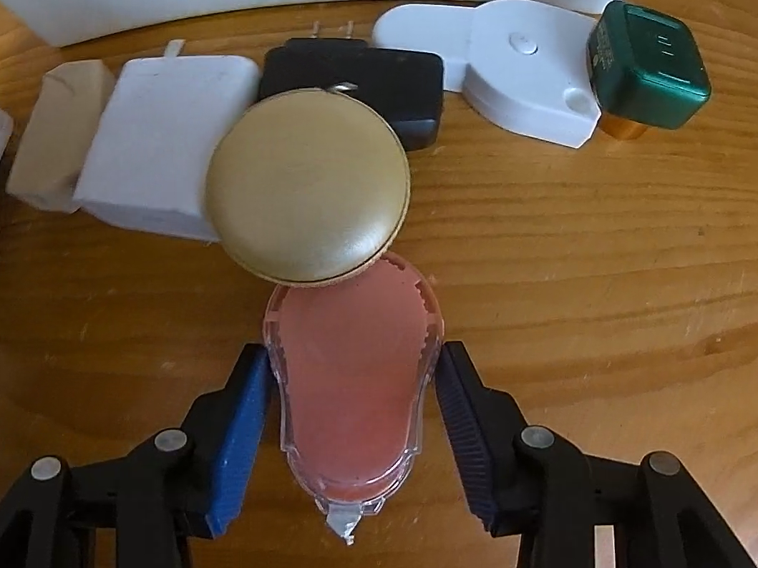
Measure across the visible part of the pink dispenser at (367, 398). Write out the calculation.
Real span ≈ 3.7 cm
Edge pixels: (281, 413), (427, 389)
Span in pixels = √((427 − 281)² + (413 − 389)²) = 148 px
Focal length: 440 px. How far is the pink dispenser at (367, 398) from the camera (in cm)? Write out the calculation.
Distance = focal length × real span / span in pixels = 440 × 3.7 / 148 = 11.0 cm
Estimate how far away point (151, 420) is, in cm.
12.9
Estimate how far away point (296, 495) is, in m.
0.121
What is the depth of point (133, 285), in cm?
14.3
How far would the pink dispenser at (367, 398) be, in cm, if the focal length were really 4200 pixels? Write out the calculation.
Distance = focal length × real span / span in pixels = 4200 × 3.7 / 148 = 105.0 cm
